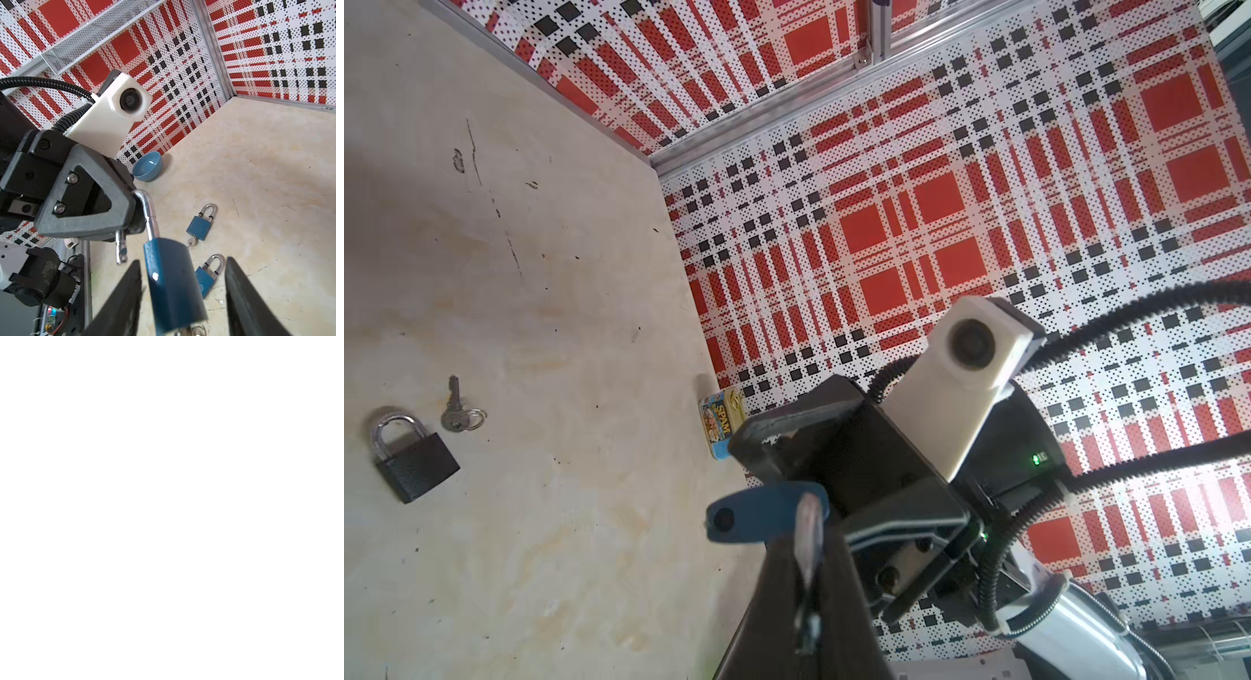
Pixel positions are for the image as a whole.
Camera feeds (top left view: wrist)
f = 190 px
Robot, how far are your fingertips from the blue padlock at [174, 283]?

15 millimetres.

